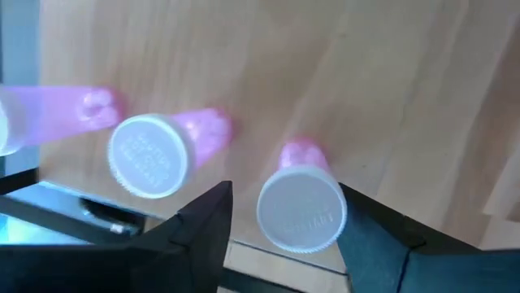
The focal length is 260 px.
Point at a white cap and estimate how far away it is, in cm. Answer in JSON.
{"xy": [302, 203], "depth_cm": 7.6}
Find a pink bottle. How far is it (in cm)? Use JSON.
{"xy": [47, 113], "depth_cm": 10.5}
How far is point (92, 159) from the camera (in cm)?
15.6
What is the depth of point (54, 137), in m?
0.113
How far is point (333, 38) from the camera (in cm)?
12.0
